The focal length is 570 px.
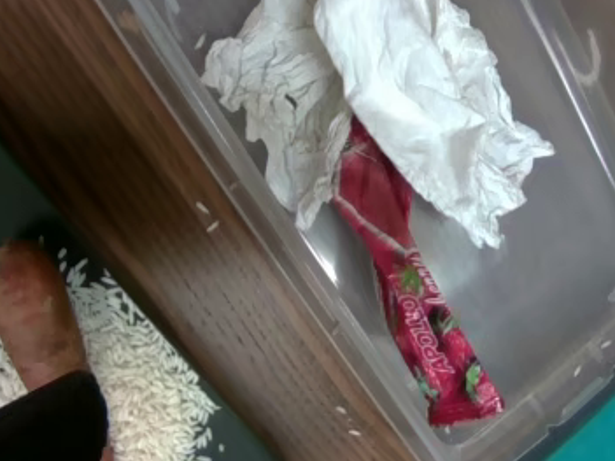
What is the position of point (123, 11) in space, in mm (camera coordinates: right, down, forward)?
(-73, -89, 237)

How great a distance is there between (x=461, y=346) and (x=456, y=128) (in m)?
0.087

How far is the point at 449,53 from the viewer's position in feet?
0.778

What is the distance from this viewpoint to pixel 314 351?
0.907 feet

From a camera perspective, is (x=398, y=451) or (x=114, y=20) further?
(x=398, y=451)

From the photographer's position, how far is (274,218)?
10.13 inches

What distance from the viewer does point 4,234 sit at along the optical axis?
23.9 cm

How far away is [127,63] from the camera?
241 mm

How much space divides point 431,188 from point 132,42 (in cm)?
13.6

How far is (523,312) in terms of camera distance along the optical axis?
300mm

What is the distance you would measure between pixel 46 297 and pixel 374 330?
5.54 inches

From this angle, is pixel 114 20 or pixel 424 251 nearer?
pixel 114 20

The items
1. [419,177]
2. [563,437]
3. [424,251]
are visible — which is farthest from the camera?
[563,437]

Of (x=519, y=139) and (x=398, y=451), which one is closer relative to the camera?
(x=519, y=139)

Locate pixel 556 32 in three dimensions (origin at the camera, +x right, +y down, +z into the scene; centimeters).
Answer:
(13.1, -10.4, 28.0)

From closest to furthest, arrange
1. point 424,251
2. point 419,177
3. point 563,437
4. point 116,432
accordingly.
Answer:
point 419,177
point 116,432
point 424,251
point 563,437

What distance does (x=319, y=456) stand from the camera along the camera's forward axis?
0.286m

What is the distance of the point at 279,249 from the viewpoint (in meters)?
0.264

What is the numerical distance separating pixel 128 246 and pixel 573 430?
261mm

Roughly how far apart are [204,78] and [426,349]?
142 mm

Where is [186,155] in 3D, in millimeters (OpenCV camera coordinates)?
(-50, -32, 251)

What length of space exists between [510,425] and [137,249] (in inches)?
8.47

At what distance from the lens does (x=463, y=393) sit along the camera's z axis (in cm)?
21.6
